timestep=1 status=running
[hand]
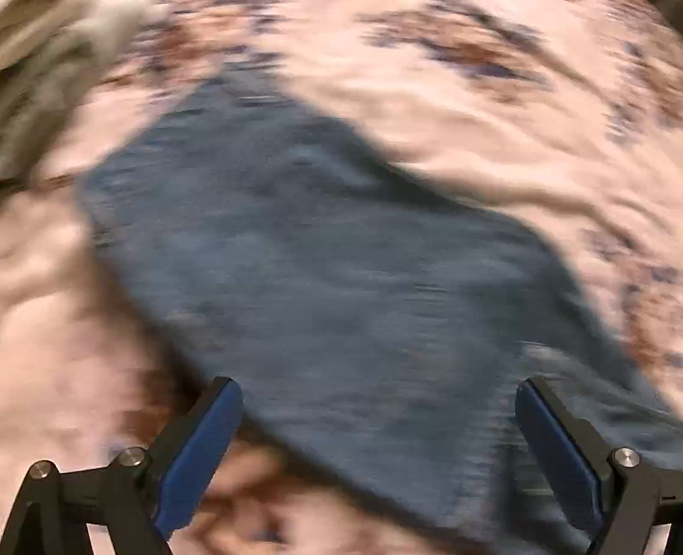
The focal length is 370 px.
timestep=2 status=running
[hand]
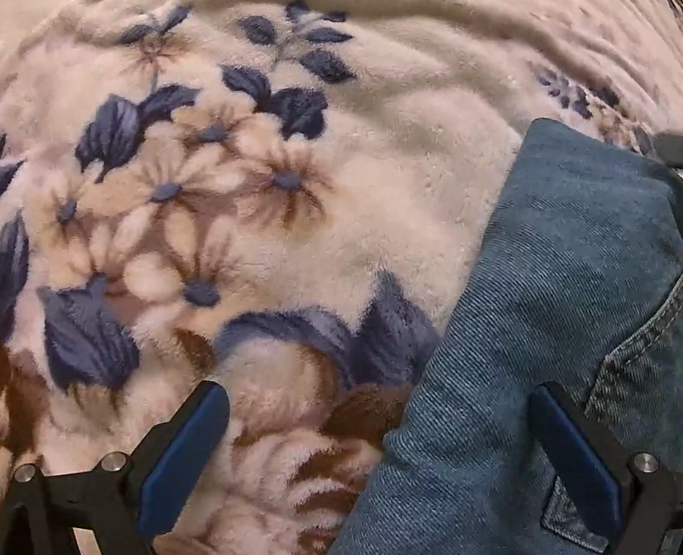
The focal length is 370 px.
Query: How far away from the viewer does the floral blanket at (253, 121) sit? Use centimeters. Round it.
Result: 14 cm
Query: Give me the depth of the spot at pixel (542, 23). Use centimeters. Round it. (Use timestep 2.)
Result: 18 cm
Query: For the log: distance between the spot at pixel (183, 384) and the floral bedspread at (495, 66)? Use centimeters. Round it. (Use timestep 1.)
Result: 41 cm
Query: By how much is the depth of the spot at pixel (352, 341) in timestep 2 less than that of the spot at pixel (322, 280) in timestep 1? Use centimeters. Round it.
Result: 10 cm
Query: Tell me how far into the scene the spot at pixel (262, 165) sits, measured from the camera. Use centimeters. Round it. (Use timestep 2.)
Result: 14 cm
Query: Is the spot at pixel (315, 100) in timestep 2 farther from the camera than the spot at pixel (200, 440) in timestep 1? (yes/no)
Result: Yes
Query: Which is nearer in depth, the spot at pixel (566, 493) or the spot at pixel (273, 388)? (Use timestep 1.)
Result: The spot at pixel (566, 493)
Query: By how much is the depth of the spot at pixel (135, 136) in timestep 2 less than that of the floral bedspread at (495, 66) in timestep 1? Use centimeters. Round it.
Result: 20 cm
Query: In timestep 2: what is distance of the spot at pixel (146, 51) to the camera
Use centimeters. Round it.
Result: 13 cm
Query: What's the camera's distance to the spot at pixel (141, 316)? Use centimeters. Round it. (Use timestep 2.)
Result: 12 cm
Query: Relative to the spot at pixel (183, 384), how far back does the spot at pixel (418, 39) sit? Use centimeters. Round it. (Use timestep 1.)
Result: 11 cm
